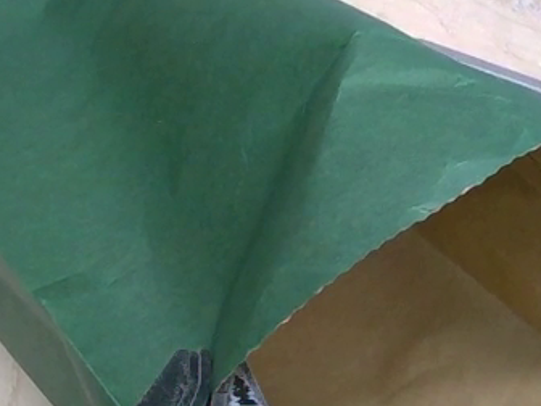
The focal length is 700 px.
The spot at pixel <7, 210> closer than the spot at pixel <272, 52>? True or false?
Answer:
false
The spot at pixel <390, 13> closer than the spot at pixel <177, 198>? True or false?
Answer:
false
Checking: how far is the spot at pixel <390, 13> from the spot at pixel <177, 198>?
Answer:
My estimate is 463 mm.
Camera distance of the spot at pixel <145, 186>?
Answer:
Approximately 222 mm.
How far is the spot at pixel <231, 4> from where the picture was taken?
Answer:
Somewhere near 224 mm.
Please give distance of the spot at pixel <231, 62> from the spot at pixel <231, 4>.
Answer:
I get 24 mm.
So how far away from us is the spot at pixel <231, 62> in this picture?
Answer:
It's about 212 mm away.
